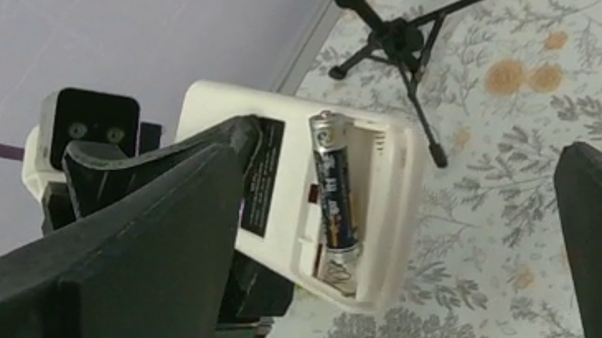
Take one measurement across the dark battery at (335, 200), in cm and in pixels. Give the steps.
Real size ~ 4.1 cm
Endpoints: (329, 110), (340, 257)
Size in pixels = sqrt((340 - 329)**2 + (257 - 110)**2) = 147 px
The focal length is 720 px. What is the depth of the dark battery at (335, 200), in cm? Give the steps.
Distance = focal length * real size / size in pixels = 720 * 4.1 / 147 = 20.1 cm
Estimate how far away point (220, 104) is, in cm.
26.0
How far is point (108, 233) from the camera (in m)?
0.095
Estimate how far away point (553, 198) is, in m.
0.549
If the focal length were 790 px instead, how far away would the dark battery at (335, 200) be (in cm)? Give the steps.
Distance = focal length * real size / size in pixels = 790 * 4.1 / 147 = 22.0 cm
